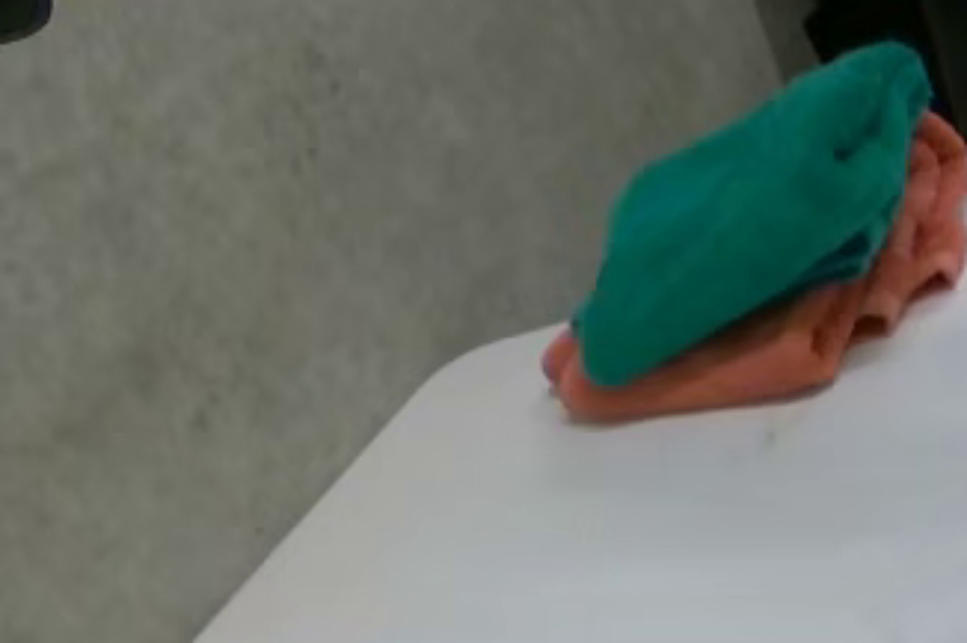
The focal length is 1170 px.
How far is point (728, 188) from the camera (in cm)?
61.0
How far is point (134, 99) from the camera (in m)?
0.830
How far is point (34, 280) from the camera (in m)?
0.739
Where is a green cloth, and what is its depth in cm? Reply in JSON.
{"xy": [781, 202], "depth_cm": 55.7}
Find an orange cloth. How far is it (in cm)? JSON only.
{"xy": [781, 351], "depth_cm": 58.7}
